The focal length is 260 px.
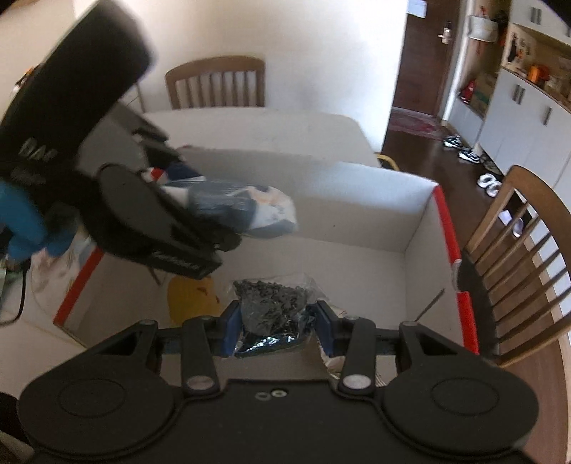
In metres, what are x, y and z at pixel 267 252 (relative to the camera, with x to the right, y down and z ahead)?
(-0.013, 0.010, 0.297)

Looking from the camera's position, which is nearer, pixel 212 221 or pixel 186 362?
pixel 186 362

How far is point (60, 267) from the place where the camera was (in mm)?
284

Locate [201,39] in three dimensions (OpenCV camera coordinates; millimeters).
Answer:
(-351, -923, 903)

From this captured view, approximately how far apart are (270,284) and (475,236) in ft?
2.619

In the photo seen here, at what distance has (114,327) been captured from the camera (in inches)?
7.50

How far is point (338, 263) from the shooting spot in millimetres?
286

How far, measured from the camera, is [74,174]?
8.3 centimetres

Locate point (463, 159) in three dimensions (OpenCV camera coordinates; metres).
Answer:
(1.656, -0.763, 1.894)

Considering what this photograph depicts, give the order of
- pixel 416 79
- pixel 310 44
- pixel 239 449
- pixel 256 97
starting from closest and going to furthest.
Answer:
pixel 239 449
pixel 310 44
pixel 256 97
pixel 416 79

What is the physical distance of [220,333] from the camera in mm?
96

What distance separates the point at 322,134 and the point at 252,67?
0.743m

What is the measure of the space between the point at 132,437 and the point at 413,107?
10.560 ft

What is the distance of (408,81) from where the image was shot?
2196mm

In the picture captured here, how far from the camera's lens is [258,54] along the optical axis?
3.162 ft

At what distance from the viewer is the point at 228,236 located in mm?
165

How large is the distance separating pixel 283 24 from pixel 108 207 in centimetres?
118.6

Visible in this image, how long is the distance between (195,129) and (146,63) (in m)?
0.498

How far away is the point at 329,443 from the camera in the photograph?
39 millimetres

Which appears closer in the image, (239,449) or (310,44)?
(239,449)

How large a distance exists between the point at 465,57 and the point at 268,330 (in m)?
3.067

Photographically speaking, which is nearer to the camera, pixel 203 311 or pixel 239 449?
pixel 239 449

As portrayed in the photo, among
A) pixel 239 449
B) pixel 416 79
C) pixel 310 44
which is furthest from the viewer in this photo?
pixel 416 79
